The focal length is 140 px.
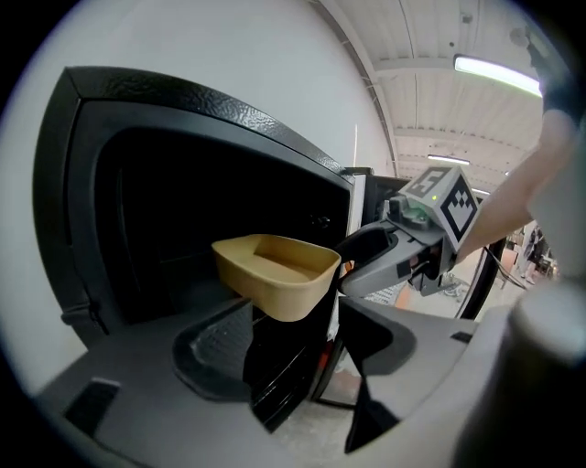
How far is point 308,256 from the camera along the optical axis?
15.9cm

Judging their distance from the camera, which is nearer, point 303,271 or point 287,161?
point 287,161

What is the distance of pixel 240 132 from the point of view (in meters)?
0.076

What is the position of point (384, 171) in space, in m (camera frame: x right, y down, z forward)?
(2.156, -1.456, 2.891)

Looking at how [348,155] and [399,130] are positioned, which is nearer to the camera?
[348,155]

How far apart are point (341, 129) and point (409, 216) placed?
1.161m

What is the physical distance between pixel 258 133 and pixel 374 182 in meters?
0.232

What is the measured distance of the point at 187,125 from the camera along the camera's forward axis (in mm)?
51

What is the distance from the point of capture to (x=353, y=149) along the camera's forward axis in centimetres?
119.1

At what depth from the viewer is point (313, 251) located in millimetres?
157

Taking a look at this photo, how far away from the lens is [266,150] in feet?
0.319

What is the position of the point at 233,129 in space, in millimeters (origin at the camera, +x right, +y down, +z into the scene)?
(-39, -65, 72)

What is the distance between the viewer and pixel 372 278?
11.6cm

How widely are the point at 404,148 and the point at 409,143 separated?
357mm

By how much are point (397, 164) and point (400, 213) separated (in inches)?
223.40

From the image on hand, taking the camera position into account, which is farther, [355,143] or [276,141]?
[355,143]

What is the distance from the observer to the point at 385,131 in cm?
246.1
